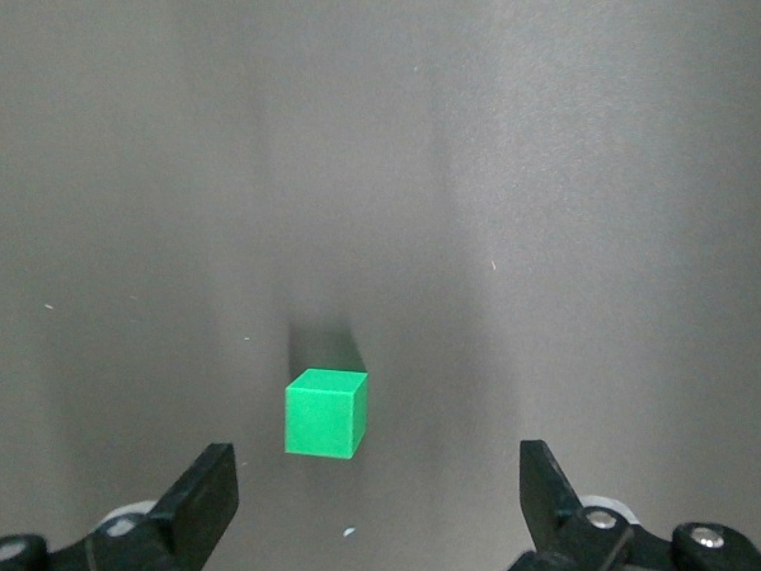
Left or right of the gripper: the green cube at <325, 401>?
left

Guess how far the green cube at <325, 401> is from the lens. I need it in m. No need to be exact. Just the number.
0.25

